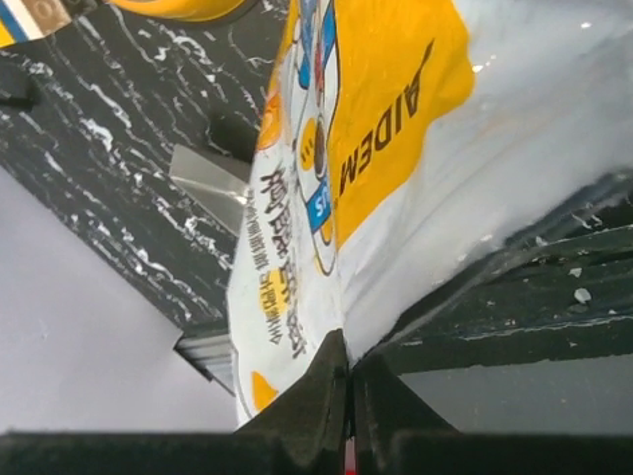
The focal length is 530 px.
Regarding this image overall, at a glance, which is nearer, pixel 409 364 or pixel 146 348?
pixel 409 364

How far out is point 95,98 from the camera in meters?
0.570

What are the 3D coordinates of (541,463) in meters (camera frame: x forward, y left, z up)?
(0.030, -0.014, -0.014)

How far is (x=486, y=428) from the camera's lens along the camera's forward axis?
682 mm

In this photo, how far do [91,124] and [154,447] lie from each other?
63.0 centimetres

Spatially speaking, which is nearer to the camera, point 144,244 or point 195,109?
point 195,109

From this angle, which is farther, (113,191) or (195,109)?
(113,191)

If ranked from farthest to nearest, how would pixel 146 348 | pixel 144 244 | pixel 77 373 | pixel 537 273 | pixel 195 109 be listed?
pixel 146 348, pixel 77 373, pixel 144 244, pixel 195 109, pixel 537 273

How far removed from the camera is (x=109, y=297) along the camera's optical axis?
2.829ft

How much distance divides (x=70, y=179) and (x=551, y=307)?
0.596 meters

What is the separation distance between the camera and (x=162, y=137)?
56.4 centimetres

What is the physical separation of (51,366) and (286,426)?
81.4 cm

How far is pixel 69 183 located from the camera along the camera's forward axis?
70.8cm

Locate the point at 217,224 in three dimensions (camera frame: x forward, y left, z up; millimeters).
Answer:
(628, 114, 14)

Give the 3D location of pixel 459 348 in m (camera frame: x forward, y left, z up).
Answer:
(0.589, -0.165, -0.127)

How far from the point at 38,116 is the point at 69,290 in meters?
0.294

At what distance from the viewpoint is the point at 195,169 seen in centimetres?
53.1

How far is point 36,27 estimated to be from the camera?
0.444 m

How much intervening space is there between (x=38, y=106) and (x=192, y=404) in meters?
0.539

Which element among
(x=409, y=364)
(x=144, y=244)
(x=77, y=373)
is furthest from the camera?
(x=77, y=373)

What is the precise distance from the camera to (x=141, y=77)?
52.0 cm

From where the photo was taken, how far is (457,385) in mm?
644
